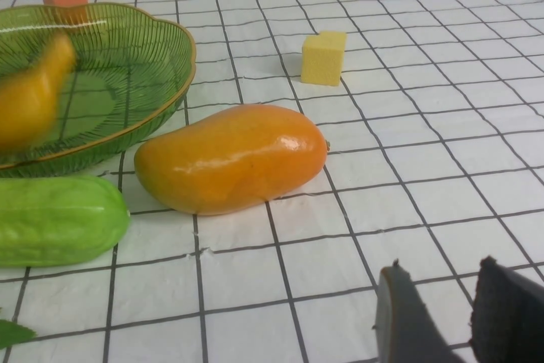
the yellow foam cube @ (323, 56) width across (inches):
1.5
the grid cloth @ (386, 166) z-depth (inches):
13.1
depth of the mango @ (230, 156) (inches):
10.5
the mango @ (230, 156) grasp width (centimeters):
6.3
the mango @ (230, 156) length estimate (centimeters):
11.4
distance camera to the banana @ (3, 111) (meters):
0.316
